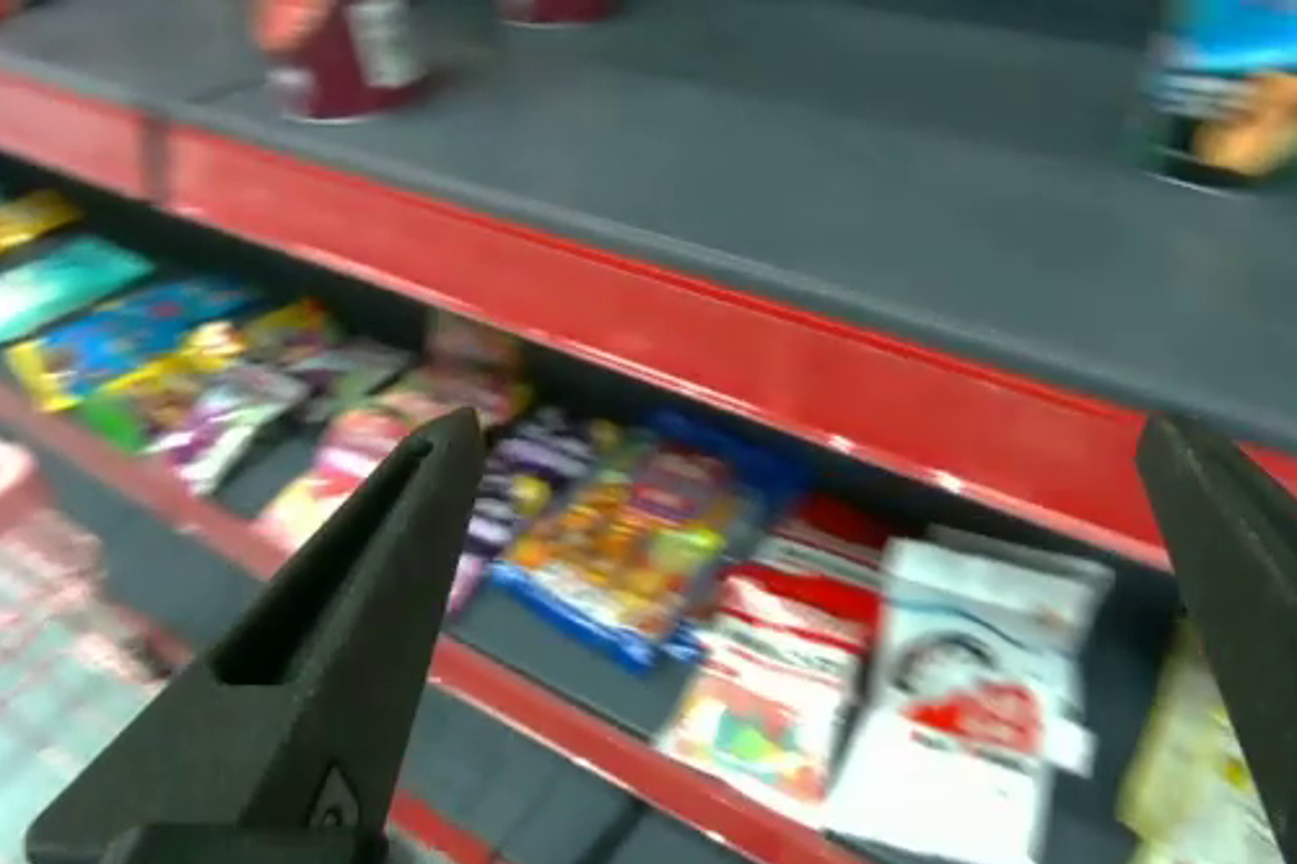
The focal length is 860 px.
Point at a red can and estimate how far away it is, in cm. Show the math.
Position in the image: (341, 42)
Opposite edges: (271, 60), (424, 60)
Apparent span = 424 - 271 = 153 px
Real span ≈ 6.5 cm
Distance = focal length * real span / apparent span = 860 * 6.5 / 153 = 36.5 cm
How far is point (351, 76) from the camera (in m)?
0.37
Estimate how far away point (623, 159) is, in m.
0.36
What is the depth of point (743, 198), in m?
0.33
